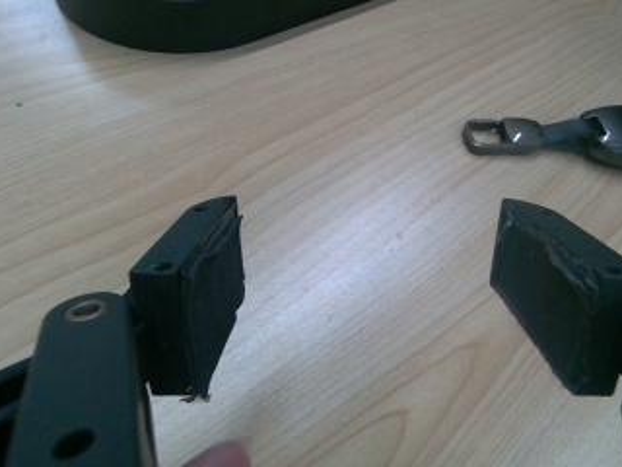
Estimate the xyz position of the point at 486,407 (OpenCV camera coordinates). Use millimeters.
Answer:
(62, 62, 144)

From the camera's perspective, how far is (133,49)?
9.33 inches

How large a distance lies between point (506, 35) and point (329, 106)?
154 millimetres

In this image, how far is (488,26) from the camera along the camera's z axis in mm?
287

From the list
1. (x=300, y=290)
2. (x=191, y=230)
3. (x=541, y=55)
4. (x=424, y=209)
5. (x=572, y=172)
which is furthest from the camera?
(x=541, y=55)

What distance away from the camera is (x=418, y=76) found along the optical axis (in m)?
0.247

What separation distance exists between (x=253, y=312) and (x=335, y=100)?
0.128 metres

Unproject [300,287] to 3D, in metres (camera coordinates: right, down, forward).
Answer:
(-0.004, 0.021, 0.166)

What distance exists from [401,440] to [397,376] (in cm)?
2.1

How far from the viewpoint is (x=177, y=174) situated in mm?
192

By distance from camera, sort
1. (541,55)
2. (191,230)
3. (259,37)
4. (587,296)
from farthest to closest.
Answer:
(541,55) > (259,37) > (191,230) > (587,296)

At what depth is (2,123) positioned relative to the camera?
0.200 meters

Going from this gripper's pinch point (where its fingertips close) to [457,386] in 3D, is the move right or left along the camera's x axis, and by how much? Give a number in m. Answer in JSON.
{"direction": "right", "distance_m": 0.040}

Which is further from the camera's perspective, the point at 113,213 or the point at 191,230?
the point at 113,213

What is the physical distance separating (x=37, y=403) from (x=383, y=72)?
0.235 metres

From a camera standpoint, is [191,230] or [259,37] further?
[259,37]

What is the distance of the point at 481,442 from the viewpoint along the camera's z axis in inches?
5.42

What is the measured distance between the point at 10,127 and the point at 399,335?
7.62 inches

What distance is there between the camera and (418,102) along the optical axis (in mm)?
234

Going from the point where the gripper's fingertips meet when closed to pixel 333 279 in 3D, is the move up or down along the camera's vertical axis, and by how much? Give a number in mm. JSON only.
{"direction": "down", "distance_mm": 23}

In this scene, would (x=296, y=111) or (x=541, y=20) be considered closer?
(x=296, y=111)

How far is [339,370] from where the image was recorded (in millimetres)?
148

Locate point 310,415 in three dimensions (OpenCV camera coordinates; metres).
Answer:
(0.000, 0.060, 0.140)

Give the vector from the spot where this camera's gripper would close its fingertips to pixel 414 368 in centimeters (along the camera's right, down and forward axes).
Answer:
(2.5, 5.4, 4.3)

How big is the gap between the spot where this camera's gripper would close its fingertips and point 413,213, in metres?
0.090

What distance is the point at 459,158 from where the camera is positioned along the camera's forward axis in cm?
21.1
